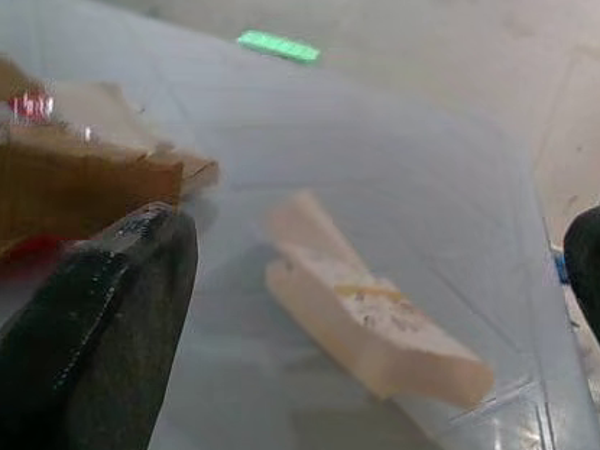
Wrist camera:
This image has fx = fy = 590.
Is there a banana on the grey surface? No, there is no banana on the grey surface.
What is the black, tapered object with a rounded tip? A gripper finger
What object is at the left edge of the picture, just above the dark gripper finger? An open cardboard box
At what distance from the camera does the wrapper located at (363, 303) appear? ~25.6 centimetres
